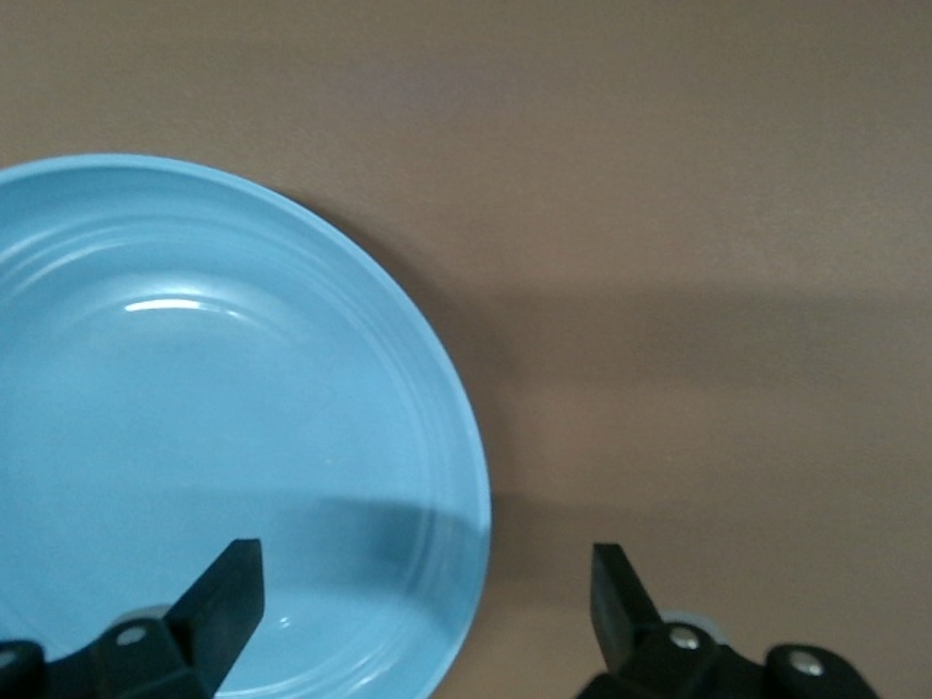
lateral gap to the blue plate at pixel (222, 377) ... Left: 6.5 cm
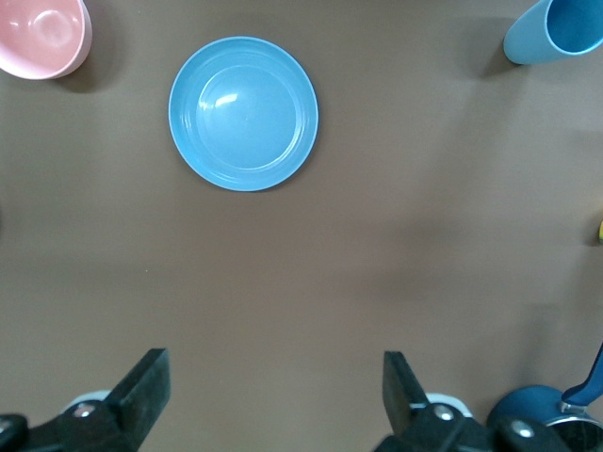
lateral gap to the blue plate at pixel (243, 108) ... Left: 6.9 cm
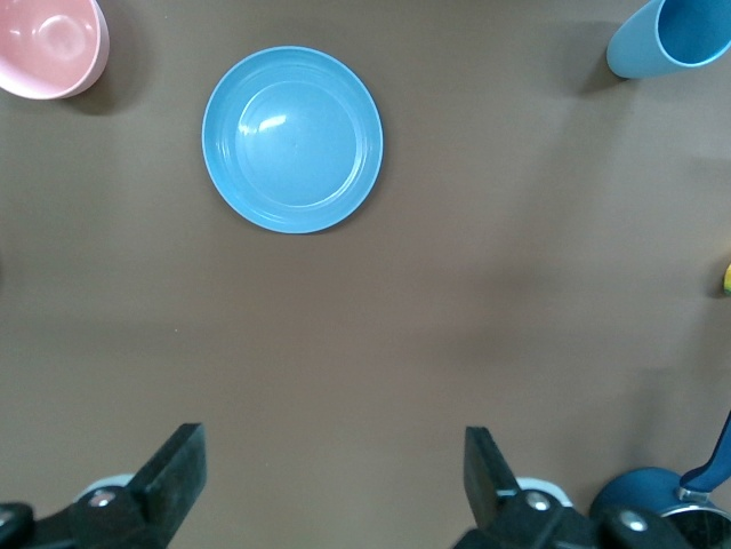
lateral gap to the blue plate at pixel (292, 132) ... Left: 7.2 cm
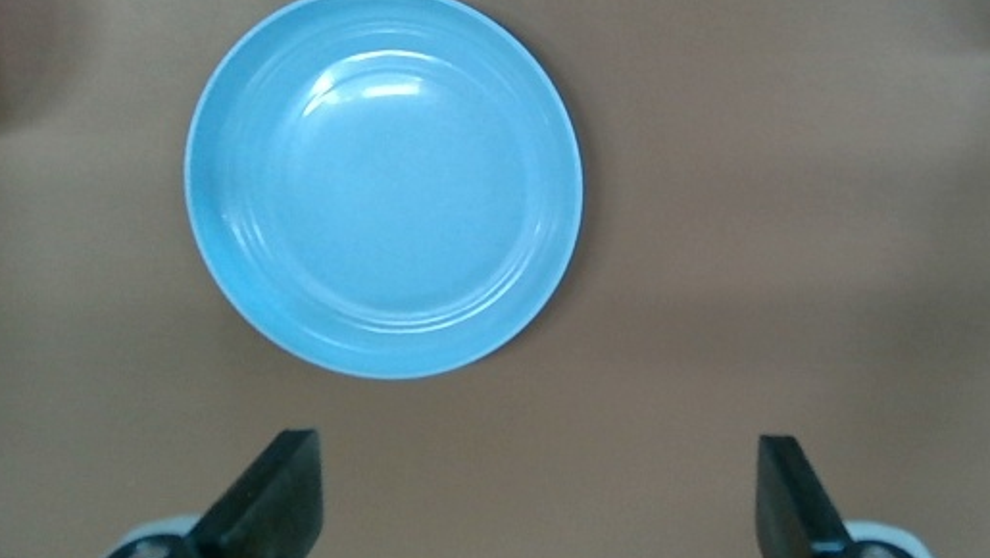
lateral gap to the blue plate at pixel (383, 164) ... Left: 9.8 cm
